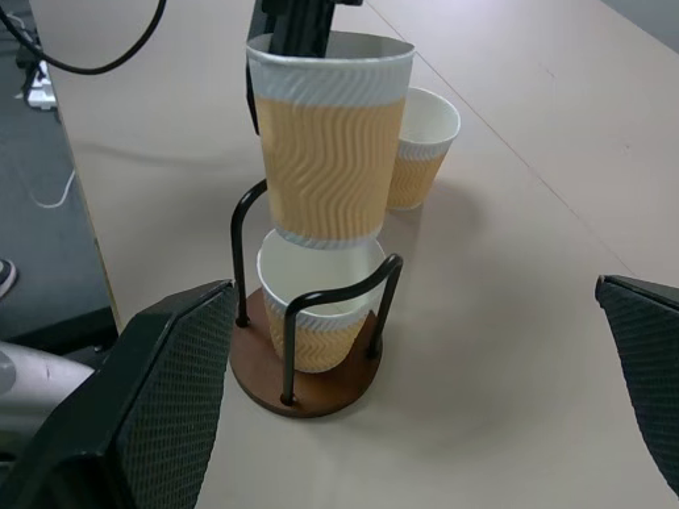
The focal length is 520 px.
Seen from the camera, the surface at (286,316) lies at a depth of 0.257 m.
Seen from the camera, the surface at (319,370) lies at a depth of 0.337 m.
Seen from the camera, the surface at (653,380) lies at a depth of 0.084 m.
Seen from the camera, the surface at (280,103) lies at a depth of 0.204 m.
